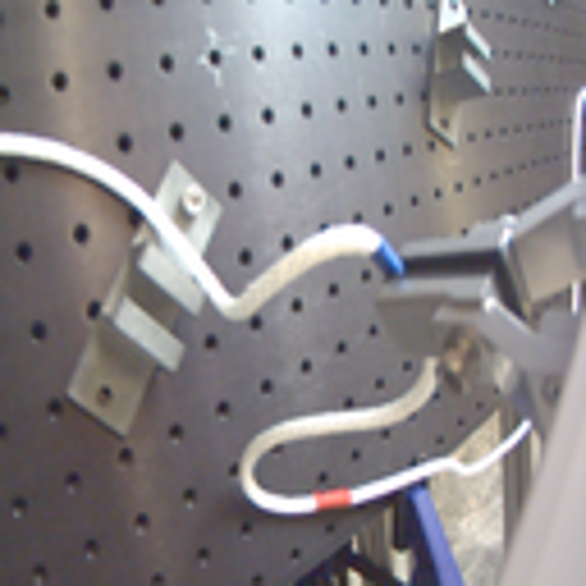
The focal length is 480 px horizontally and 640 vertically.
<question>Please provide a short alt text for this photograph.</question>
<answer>A white cable runs across a metal bracket on a dark perforated board, with gripper jaws at the right.</answer>
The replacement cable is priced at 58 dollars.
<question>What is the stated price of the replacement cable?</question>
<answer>58 dollars</answer>
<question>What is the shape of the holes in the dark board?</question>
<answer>Round</answer>
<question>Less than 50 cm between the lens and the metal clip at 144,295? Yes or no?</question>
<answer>yes</answer>
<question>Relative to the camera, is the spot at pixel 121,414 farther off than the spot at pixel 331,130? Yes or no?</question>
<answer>no</answer>
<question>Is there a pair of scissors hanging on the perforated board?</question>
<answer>No, there are no scissors hanging on the board.</answer>
